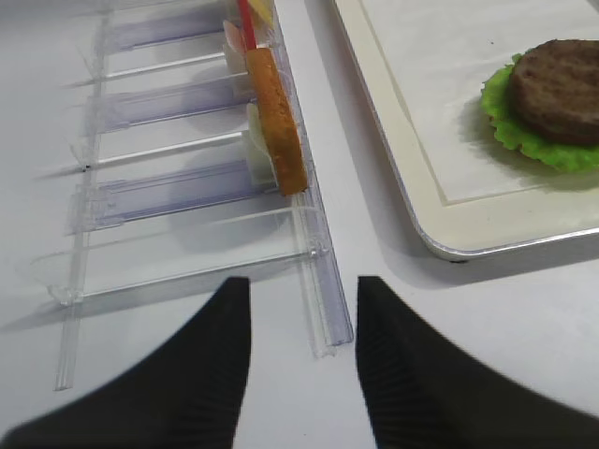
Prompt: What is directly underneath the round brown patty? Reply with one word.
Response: Lettuce

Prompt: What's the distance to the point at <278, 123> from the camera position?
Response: 26.3 centimeters

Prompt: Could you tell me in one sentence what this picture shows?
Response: Two dark gripper fingers reach over a pale surface that holds a clear plastic rack with some flat items standing in it, beside a light tray with a brown patty on a green leaf.

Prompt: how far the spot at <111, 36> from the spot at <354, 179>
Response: 30.8 centimeters

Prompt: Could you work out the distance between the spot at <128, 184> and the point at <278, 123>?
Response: 16.2 centimeters

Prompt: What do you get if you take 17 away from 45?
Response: Twenty-eight

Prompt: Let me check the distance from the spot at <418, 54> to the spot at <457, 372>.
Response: 38.5 centimeters

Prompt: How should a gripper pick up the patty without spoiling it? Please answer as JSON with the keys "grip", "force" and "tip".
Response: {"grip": "hold it by opposite sides", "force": "gentle", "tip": "lift straight up so the leaf stays in place"}

